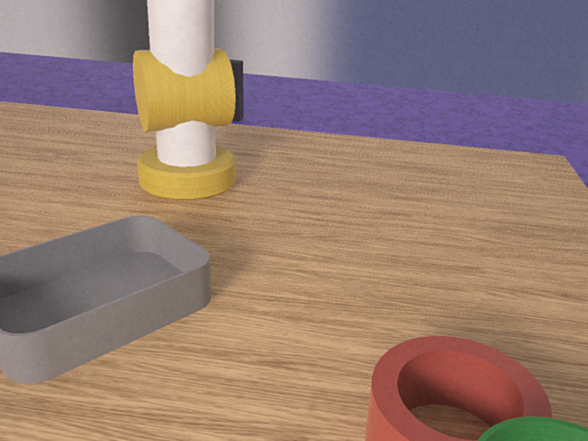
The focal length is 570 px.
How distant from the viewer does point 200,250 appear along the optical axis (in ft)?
1.649

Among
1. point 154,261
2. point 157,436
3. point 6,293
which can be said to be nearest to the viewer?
point 157,436

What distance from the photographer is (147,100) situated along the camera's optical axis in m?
0.630

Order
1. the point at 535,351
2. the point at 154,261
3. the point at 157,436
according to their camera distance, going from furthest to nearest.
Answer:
the point at 154,261
the point at 535,351
the point at 157,436

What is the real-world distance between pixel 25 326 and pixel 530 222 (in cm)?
53.9

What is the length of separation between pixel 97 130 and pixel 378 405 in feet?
2.375

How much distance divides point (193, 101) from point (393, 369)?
0.410 metres

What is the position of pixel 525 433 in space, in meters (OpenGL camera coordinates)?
(0.113, -0.104, -0.273)

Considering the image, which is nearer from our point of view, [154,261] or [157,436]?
[157,436]

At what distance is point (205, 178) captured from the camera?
2.230 feet

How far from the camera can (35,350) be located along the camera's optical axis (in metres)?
0.398

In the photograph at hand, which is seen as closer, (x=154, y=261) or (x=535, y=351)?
(x=535, y=351)

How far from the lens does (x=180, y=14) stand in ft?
1.988

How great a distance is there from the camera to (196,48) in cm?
63.1

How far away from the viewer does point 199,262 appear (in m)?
0.511

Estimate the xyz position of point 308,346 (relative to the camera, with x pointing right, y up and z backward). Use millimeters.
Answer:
(11, -100, -450)

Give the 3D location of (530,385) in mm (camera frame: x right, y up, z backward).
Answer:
(147, -103, -346)

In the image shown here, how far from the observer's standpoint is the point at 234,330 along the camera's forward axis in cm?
46.7

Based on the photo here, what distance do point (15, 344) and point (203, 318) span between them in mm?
141

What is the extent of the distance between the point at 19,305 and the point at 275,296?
0.694 ft

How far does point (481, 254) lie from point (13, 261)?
1.456 feet

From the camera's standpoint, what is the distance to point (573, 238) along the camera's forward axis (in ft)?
2.069

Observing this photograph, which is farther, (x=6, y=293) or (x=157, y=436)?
(x=6, y=293)
